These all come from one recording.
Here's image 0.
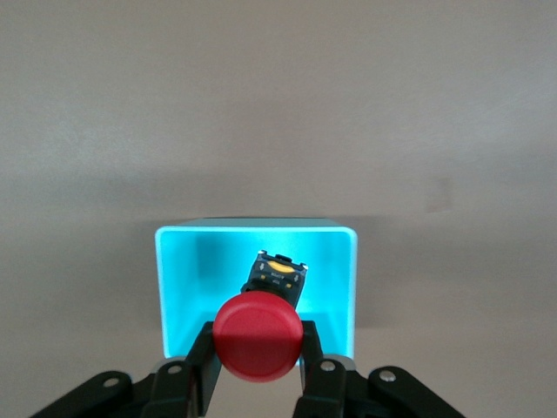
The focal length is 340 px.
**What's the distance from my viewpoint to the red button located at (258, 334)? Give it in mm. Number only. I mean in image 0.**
136

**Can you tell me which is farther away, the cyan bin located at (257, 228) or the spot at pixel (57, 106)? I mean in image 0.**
spot at pixel (57, 106)

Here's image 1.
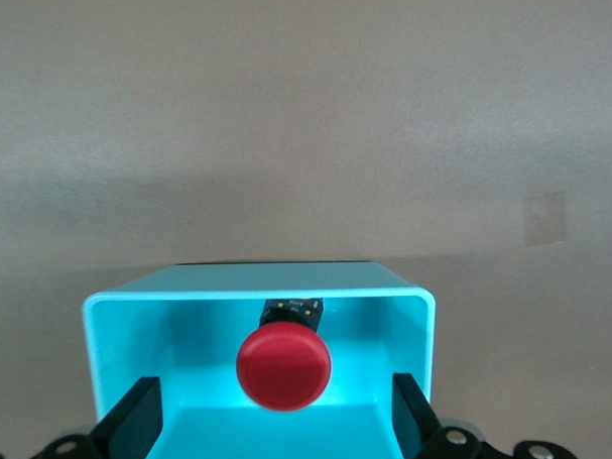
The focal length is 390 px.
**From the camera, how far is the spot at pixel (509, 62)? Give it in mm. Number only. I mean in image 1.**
210

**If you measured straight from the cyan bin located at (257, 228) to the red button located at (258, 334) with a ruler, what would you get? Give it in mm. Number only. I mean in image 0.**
109

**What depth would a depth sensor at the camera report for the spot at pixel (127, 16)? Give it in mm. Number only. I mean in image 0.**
280

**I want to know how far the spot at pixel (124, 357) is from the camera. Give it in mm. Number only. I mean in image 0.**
337

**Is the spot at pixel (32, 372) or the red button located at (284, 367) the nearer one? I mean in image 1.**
red button located at (284, 367)

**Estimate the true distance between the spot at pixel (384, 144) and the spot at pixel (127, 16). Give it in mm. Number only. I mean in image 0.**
243

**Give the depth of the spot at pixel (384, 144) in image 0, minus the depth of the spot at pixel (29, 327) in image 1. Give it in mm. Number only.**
61

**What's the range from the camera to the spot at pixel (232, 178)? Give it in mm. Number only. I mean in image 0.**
302

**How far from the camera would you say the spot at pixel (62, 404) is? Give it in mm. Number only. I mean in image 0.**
97

